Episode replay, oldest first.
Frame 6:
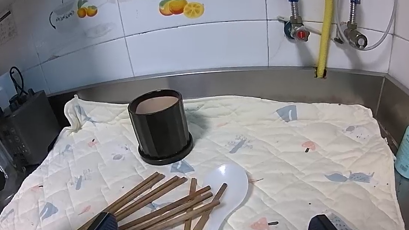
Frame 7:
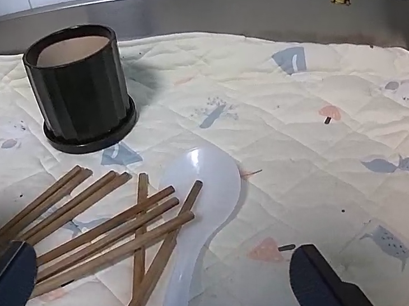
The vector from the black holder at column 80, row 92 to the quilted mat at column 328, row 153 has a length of 260mm.
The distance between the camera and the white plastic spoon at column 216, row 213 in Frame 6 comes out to 317mm.
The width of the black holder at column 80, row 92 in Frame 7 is 98mm.
